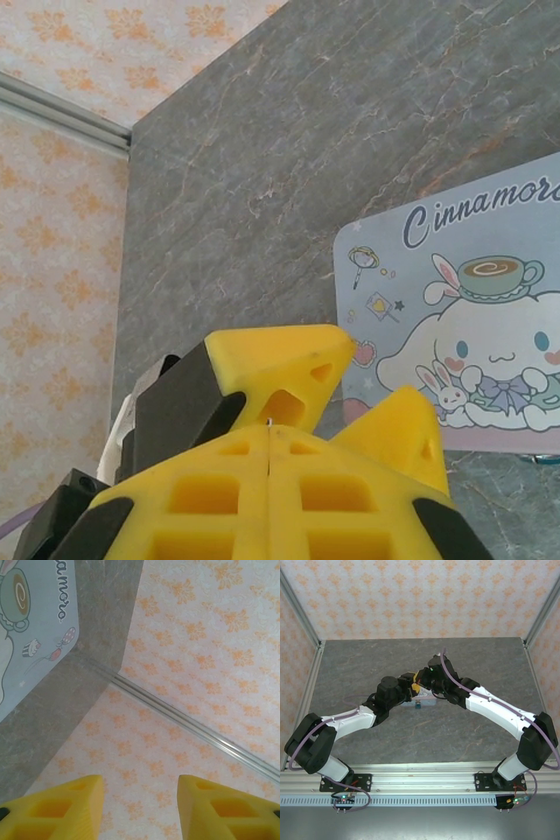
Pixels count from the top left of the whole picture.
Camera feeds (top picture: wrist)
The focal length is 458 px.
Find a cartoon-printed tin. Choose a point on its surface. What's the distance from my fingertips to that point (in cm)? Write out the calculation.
Where the fingertips would meet: at (273, 447), depth ≈ 9.3 cm
Cartoon-printed tin: at (502, 327), depth ≈ 20.8 cm
Ahead = object depth − fingertip depth = 20.8 − 9.3 = 11.5 cm
Right of the fingertips ≈ 10.5 cm
Down from the fingertips ≈ -1.2 cm
Distance = √(ahead² + right² + down²) = √(11.5² + 10.5² + (-1.2)²) = 15.6 cm
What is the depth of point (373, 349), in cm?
25.3
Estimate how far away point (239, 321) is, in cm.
44.8
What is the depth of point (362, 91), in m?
0.391
